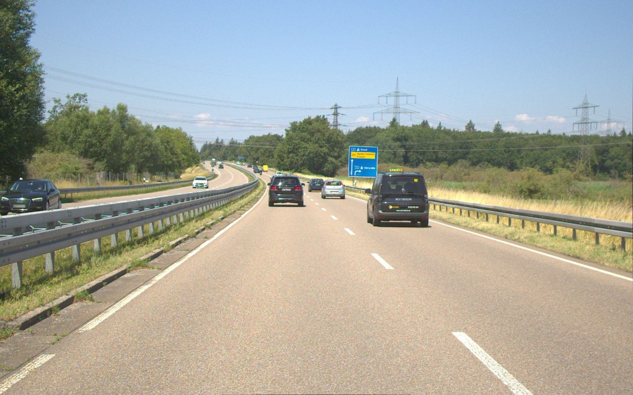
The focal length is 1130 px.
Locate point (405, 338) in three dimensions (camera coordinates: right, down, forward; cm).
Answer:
(87, 139, 1090)

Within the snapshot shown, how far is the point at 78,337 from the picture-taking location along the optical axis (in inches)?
418

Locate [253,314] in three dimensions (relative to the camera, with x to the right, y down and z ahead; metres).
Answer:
(-0.68, 1.34, 12.52)

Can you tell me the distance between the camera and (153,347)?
33.2 ft

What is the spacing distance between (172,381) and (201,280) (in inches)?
320

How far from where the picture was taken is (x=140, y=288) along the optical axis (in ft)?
50.4

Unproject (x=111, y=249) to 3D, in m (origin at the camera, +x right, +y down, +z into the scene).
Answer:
(-3.71, 1.02, 20.65)

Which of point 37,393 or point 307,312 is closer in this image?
point 37,393

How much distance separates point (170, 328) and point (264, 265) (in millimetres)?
8257

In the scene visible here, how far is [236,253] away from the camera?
22.5 meters

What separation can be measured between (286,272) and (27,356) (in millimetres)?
8948

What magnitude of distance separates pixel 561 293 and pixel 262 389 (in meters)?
8.16

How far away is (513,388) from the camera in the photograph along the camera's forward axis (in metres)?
8.27

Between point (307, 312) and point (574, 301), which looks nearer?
point (307, 312)

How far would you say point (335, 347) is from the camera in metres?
10.2

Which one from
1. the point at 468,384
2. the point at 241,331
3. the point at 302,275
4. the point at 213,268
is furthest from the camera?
the point at 213,268

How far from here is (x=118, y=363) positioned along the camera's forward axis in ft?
30.0

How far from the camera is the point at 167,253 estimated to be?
21.9 meters

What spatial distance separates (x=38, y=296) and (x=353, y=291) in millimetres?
4212

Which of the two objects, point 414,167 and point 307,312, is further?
point 414,167

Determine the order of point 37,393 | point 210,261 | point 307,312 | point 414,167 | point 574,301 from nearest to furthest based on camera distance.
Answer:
point 37,393
point 307,312
point 574,301
point 210,261
point 414,167

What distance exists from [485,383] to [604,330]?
3579 millimetres

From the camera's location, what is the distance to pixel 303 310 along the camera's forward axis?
512 inches
